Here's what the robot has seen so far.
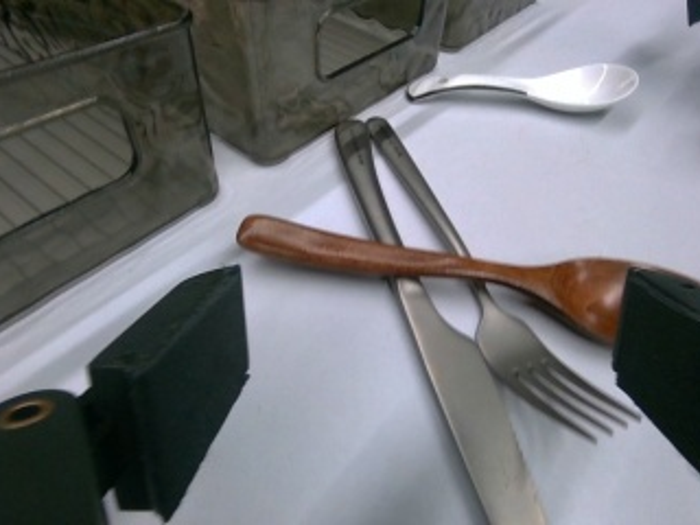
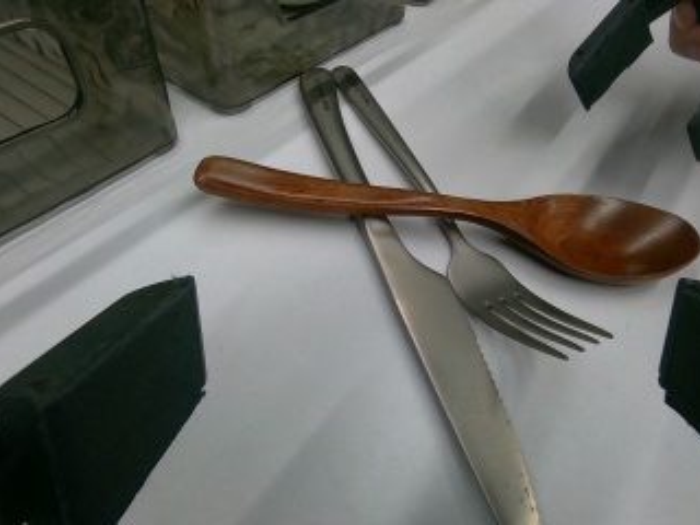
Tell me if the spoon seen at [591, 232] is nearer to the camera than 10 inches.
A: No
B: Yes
B

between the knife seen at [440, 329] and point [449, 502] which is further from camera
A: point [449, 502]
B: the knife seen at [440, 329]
B

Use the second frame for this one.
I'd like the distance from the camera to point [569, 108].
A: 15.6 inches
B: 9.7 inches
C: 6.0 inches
B

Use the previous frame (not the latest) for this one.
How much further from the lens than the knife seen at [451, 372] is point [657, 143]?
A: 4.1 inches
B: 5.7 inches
A

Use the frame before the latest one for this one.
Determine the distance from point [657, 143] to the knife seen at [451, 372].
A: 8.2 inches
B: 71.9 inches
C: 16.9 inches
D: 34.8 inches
A

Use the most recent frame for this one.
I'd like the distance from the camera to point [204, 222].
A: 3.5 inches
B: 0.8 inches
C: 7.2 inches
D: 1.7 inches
C

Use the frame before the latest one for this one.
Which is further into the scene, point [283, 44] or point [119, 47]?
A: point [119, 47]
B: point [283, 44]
B

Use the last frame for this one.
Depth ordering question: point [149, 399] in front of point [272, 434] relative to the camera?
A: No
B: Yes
B

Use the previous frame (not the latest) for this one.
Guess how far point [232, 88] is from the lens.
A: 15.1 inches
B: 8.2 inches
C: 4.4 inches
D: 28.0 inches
B

